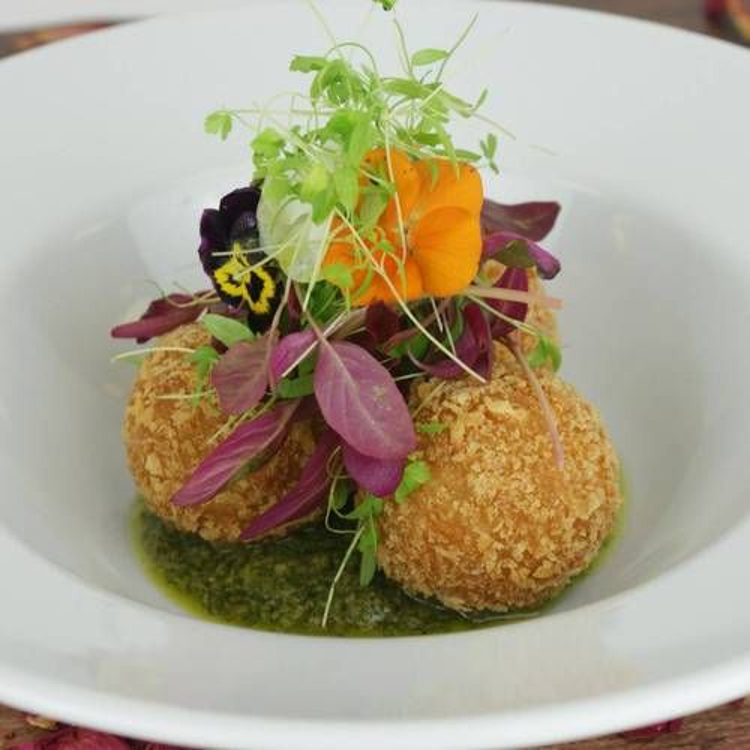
### What would a ruler say the purple edible flower at x=240, y=257 is, lengthwise?
3.1 cm

### Hey, how wide's the orange edible flower at x=417, y=233?
A: 15.0 cm B: 7.5 cm C: 3.8 cm D: 1.9 cm
C

### camera to the orange edible flower at x=417, y=233 distance pls
A: 27.0 cm B: 39.2 cm
B

